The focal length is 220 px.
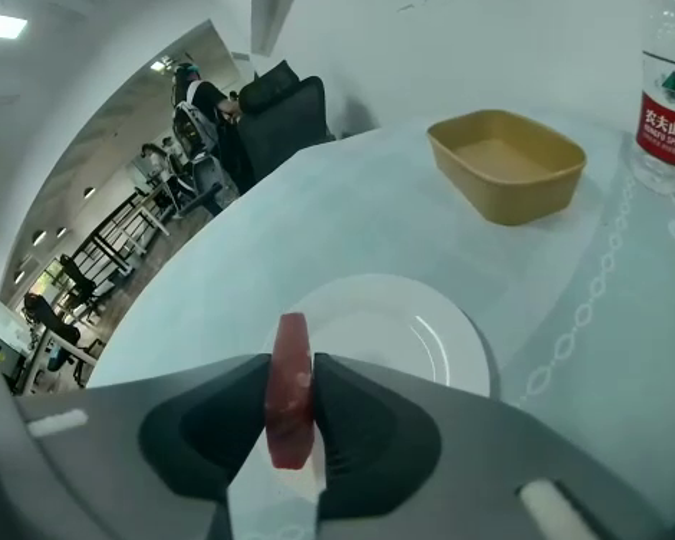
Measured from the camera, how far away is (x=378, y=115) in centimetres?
89.7

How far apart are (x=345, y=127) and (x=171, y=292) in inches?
57.92

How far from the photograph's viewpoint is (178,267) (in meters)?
0.366

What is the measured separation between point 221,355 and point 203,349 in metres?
0.034

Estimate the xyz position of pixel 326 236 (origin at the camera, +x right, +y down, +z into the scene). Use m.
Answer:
(-0.012, -0.039, 0.250)

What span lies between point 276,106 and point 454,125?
1001mm

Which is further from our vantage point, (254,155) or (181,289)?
(254,155)

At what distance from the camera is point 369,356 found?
5.89 inches

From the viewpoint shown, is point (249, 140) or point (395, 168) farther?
point (249, 140)

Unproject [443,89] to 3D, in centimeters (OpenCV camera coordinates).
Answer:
(32.9, -50.7, 49.6)

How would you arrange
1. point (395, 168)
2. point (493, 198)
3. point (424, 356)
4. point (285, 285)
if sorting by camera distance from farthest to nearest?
point (395, 168)
point (285, 285)
point (493, 198)
point (424, 356)

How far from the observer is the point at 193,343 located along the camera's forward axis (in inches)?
8.47

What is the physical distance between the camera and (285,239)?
0.280 metres

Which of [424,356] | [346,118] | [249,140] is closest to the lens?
[424,356]

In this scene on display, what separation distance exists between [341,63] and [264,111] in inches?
18.23

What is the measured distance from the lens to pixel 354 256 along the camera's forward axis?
21.5 cm

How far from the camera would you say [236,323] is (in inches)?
8.39

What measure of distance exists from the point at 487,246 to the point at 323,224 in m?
0.178

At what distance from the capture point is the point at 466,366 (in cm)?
12.0

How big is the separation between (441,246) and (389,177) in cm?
14.5

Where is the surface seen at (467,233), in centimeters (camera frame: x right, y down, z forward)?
(11.5, -3.0, 18.1)

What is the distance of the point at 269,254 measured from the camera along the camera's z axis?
271 mm

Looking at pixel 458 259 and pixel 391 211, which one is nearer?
pixel 458 259
